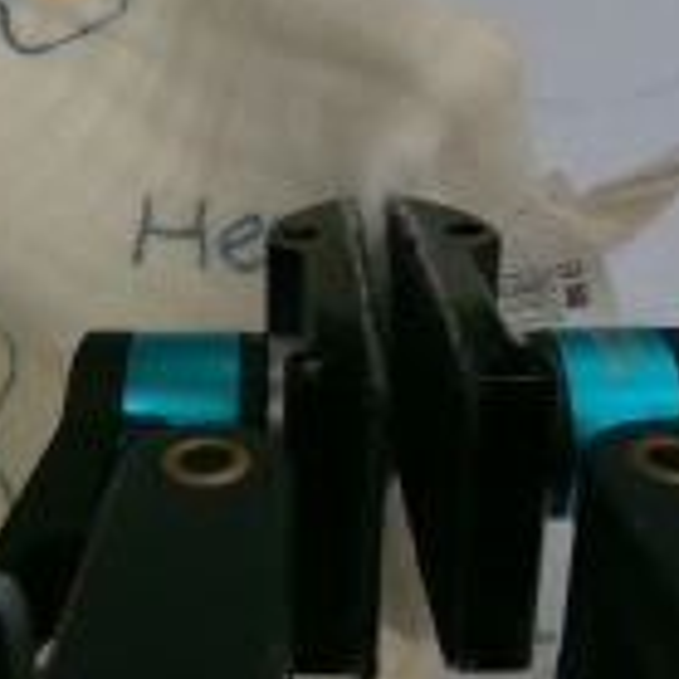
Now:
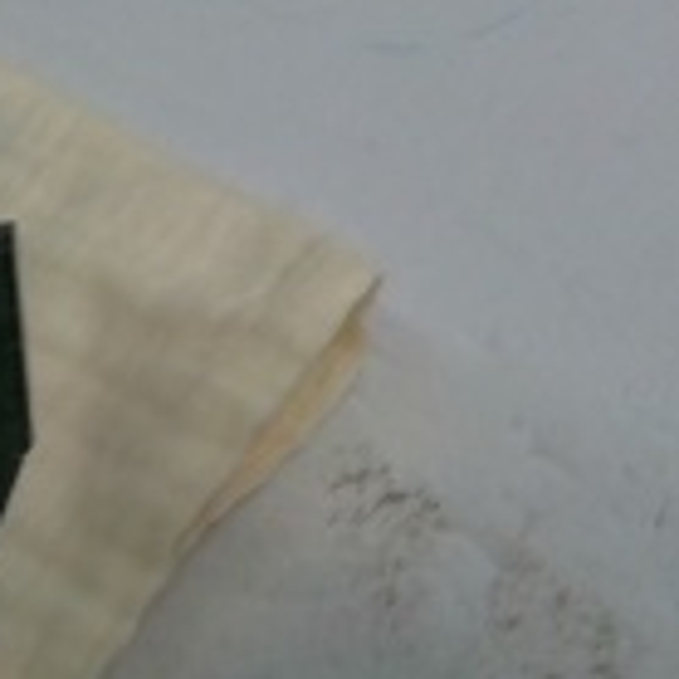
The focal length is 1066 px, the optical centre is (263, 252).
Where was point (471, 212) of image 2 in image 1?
[641, 303]
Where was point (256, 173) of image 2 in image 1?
hidden
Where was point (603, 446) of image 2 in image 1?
out of view
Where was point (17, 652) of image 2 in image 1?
out of view
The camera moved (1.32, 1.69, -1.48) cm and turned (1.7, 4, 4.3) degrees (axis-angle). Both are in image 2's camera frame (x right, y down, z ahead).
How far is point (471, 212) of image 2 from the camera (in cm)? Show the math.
In image 1: (641, 303)
Lens distortion: small
Without the rotation = (641, 303) rotated by (-1.7, -4, -4.3) degrees = (564, 308)
Shift in y = 308 − 212 = 96 px
Pixels from centre = 308 − 252 = 56 px
Depth = (focal length × move down − pixels from centre × move ahead) ÷ shift = (1066 × 1.69 − 56 × (-1.48)) ÷ 96 = (1801.54 − (-82.88)) ÷ 96 = 1884.42 ÷ 96 = 19.6 cm
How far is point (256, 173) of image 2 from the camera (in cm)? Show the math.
In image 1: hidden, so can't triangulate
Estimated depth ≈ 20.2 cm
